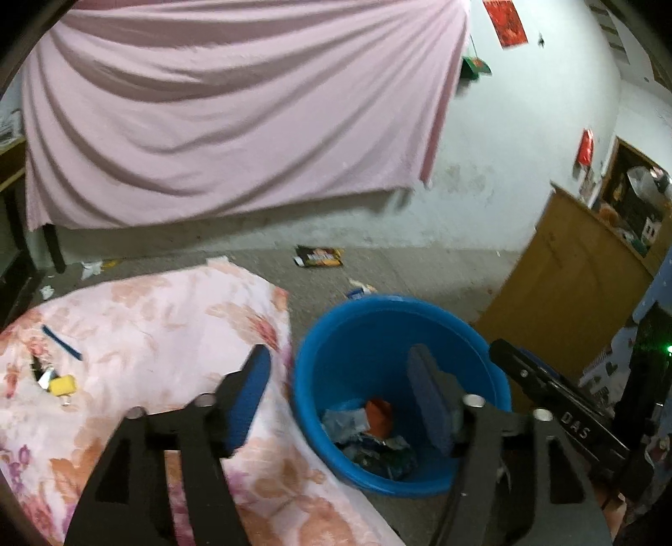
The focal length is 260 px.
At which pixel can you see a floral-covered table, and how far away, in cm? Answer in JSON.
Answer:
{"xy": [168, 318], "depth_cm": 20.9}

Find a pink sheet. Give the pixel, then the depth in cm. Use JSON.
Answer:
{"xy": [236, 108], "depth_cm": 65.6}

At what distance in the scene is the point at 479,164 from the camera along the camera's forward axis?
115.5cm

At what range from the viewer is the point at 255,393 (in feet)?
0.30

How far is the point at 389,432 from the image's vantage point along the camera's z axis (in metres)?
0.42

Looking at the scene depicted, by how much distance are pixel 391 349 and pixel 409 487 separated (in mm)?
233

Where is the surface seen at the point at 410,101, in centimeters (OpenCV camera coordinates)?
(27.9, -69.5, 78.1)

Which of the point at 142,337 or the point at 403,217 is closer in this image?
the point at 142,337

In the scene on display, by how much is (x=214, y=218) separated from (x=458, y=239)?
1387 mm

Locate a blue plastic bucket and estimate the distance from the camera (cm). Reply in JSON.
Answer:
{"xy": [336, 336], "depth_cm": 32.5}

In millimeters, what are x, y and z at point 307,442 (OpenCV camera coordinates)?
(-27, 144, 201)

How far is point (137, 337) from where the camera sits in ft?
0.62

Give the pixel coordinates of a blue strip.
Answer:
[61, 342]

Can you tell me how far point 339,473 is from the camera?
0.18 metres

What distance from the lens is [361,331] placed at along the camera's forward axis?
35.7cm

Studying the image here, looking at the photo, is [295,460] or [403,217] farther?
[403,217]

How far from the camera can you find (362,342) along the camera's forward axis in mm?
374

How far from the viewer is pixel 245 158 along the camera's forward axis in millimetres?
769

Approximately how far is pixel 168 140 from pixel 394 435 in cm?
102.6

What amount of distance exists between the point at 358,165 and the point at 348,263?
0.45 metres

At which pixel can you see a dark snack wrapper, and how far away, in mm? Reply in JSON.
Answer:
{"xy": [319, 255], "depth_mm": 1168}
